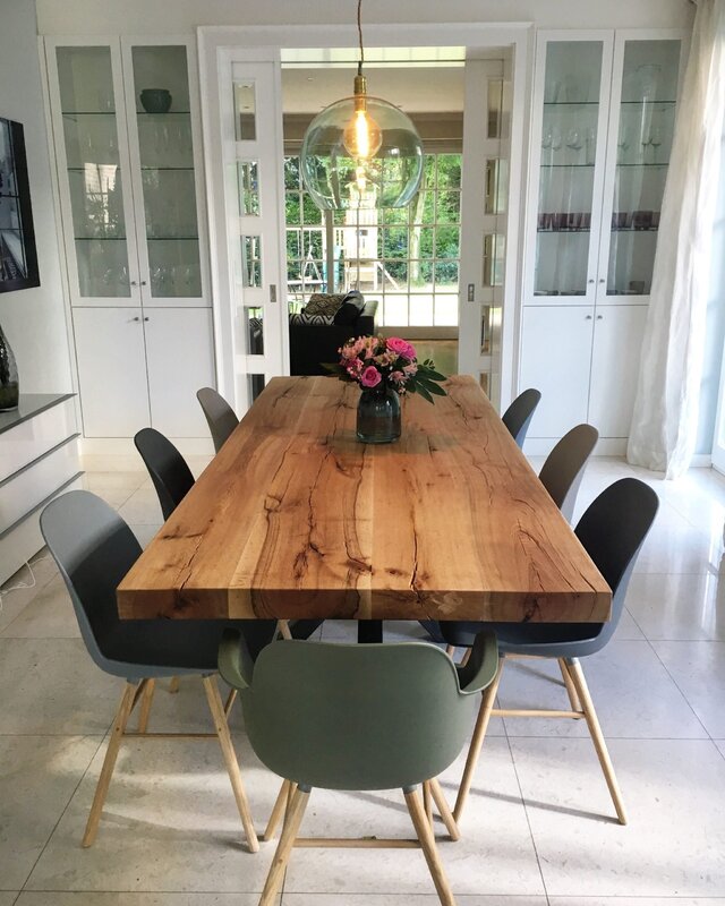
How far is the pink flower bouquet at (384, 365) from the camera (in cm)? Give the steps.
Opposite edges: (323, 366), (445, 378)
True size ≈ 37.9 cm
Apparent size = √((445 - 323)² + (378 - 366)²) = 123 px
Focal length ≈ 810 px
Depth = focal length × true size / apparent size = 810 × 37.9 / 123 = 249.6 cm
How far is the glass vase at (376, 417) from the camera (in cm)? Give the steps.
Opposite edges: (378, 391), (378, 444)
True size ≈ 17.2 cm
Apparent size = 444 - 391 = 53 px
Depth = focal length × true size / apparent size = 810 × 17.2 / 53 = 262.9 cm
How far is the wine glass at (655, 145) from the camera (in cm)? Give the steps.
Opposite edges: (655, 127), (655, 163)
True size ≈ 21.2 cm
Apparent size = 163 - 127 = 36 px
Depth = focal length × true size / apparent size = 810 × 21.2 / 36 = 477.0 cm
